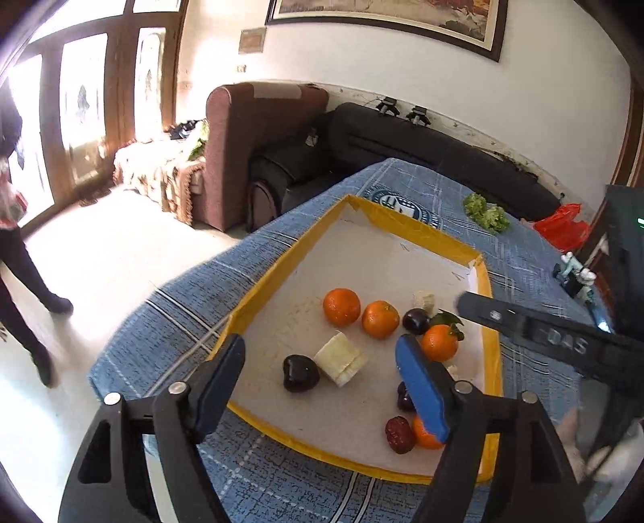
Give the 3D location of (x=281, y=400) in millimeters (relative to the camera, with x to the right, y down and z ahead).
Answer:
(-29, 97, 166)

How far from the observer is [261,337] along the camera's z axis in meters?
0.20

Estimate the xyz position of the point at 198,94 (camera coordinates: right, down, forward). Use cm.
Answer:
(-140.3, -201.7, 203.2)

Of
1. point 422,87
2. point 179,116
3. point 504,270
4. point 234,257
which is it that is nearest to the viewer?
point 234,257

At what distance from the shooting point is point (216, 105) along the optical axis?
94.8cm

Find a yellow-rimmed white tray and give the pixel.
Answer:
(282, 258)

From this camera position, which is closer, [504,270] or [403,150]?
[504,270]

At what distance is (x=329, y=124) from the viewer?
1473mm

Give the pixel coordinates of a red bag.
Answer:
[564,225]

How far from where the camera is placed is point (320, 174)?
4.648 ft

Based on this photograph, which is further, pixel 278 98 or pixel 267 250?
pixel 278 98

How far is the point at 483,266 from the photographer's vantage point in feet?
0.97

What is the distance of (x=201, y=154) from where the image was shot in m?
1.43

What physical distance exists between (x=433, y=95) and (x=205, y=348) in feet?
6.17

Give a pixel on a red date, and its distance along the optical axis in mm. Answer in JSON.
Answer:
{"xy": [399, 435], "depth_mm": 143}

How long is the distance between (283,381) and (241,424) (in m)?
0.04

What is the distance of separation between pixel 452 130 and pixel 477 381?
1737mm

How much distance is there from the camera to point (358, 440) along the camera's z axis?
15.0 cm

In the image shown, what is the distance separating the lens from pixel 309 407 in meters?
0.17

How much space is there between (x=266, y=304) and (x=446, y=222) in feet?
1.38
